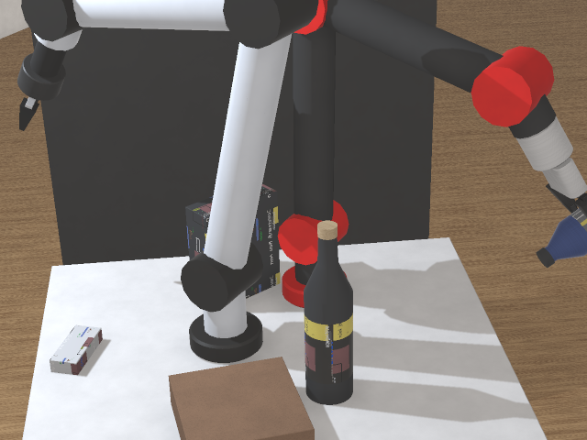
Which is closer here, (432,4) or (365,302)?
(365,302)

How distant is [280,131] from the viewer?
2379 millimetres

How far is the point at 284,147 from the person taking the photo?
239.6 cm

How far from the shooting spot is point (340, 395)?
178.5 centimetres

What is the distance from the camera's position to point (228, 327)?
6.217 feet

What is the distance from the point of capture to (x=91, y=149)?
2353 mm

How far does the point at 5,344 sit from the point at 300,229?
1.468 metres

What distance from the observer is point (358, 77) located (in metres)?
2.342

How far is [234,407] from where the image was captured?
5.566 feet

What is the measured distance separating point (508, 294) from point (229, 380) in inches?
68.23

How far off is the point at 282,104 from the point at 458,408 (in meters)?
0.836

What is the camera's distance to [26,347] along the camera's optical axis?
3.140m

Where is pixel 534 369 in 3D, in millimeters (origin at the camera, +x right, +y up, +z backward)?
(635, -395, -2988)

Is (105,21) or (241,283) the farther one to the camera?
(241,283)

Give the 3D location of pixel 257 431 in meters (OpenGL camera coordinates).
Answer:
(-0.053, -0.307, -1.644)

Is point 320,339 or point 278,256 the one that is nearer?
point 320,339

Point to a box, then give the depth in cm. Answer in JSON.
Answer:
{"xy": [76, 350], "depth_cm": 189.9}

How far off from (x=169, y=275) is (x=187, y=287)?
302 millimetres
